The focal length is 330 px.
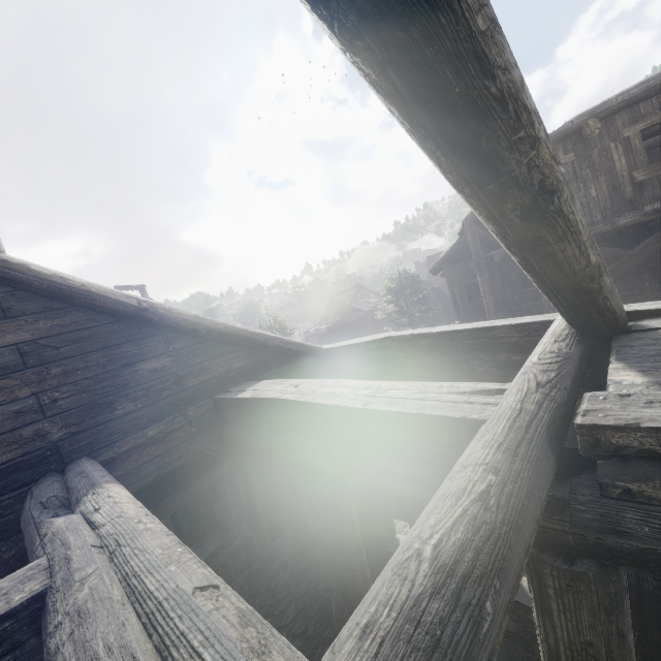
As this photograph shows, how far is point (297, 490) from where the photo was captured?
612 cm

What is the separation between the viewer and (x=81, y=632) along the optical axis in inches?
50.0

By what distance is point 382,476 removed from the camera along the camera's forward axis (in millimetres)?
2727

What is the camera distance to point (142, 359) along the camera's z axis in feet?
14.9

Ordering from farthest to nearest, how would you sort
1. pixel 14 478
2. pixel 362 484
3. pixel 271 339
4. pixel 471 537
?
1. pixel 362 484
2. pixel 271 339
3. pixel 14 478
4. pixel 471 537

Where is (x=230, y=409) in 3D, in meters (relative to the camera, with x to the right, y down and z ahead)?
(-1.36, 1.08, 4.50)

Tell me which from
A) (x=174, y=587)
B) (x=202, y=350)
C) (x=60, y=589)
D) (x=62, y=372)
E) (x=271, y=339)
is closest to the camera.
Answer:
(x=174, y=587)

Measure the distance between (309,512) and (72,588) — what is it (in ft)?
8.33

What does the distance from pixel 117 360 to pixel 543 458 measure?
4714mm

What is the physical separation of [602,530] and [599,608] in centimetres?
59

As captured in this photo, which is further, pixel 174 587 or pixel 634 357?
pixel 634 357

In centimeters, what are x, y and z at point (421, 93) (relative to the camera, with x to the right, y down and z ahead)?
(34, -89, 124)

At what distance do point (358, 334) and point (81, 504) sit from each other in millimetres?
34877

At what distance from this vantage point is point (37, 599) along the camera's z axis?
163 centimetres

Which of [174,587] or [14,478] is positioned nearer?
[174,587]

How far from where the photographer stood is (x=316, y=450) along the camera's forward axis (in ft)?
10.8

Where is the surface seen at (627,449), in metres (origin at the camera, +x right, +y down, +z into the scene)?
(1.44, 0.58, 1.60)

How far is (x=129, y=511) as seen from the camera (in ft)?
7.09

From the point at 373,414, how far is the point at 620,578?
1.70m

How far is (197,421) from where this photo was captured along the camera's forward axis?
4.76 metres

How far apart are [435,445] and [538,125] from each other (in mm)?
1954

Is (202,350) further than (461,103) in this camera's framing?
Yes

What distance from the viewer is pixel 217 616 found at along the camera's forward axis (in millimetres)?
1194
